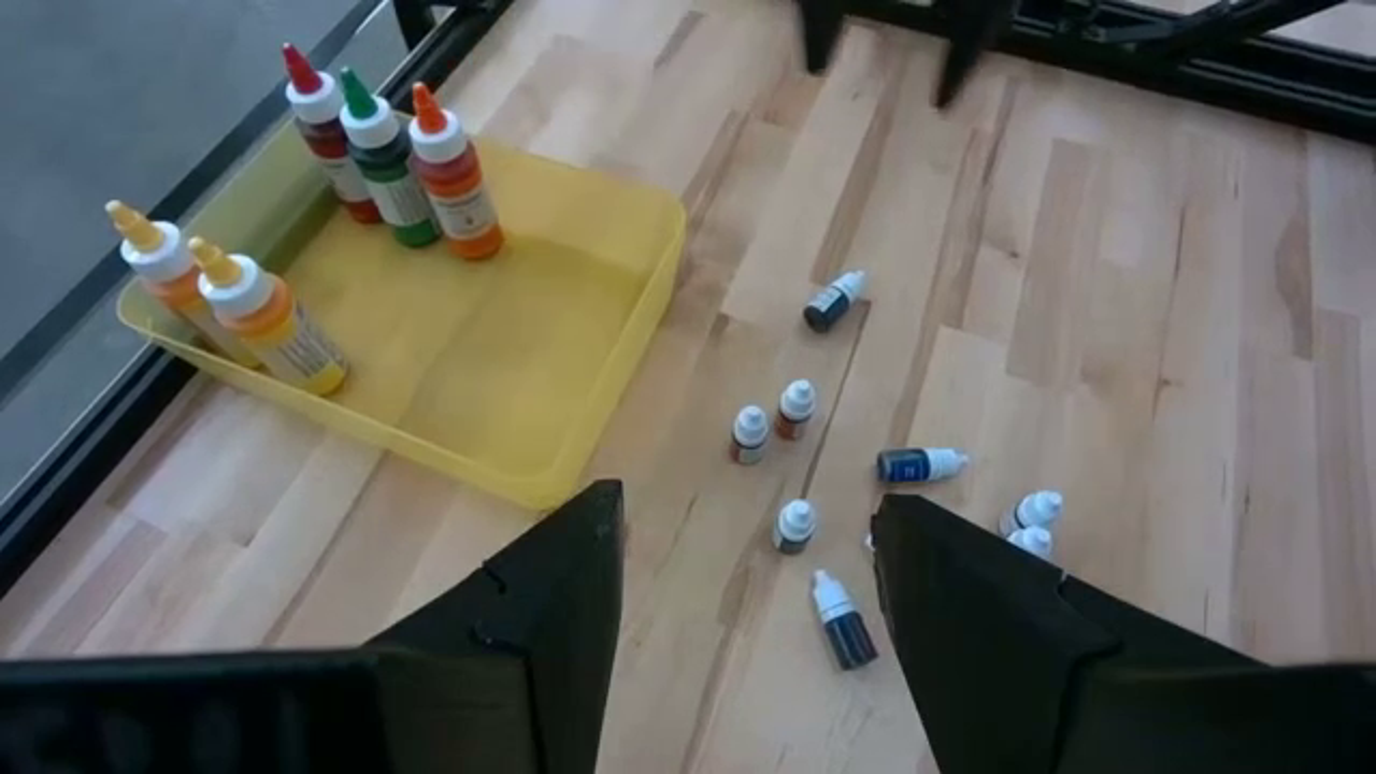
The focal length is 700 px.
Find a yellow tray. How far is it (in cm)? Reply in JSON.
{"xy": [495, 347], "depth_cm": 42.2}
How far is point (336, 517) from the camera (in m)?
0.371
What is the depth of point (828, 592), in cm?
34.2
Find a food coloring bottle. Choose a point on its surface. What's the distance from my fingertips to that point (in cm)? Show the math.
Where the fingertips would meet: at (758, 515), depth ≈ 11.0 cm
Food coloring bottle: at (379, 147), depth ≈ 38.7 cm
Forward = object depth − fingertip depth = 38.7 − 11.0 = 27.7 cm
Right of the fingertips ≈ -18.6 cm
Down from the fingertips ≈ -15.7 cm
Distance = √(forward² + right² + down²) = √(27.7² + (-18.6)² + (-15.7)²) = 36.9 cm
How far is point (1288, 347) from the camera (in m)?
0.429
